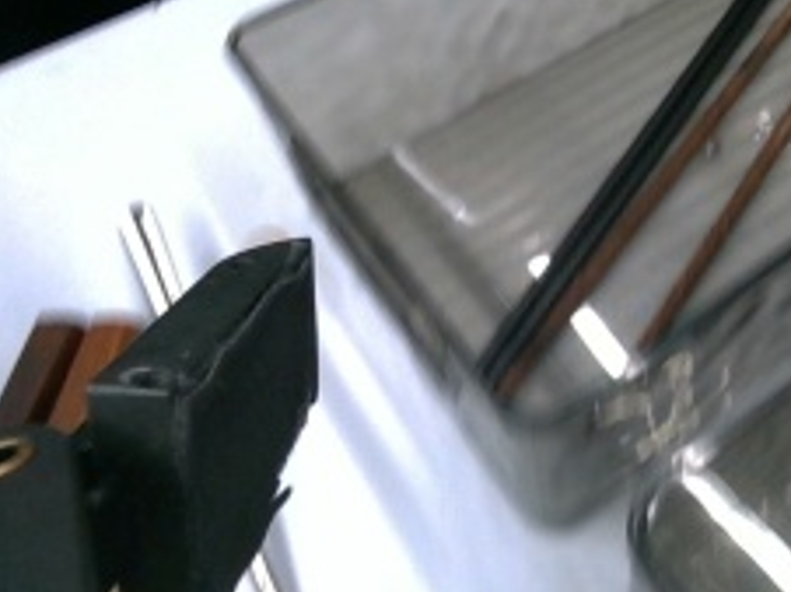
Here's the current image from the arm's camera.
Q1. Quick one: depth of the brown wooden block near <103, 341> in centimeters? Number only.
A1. 24.1

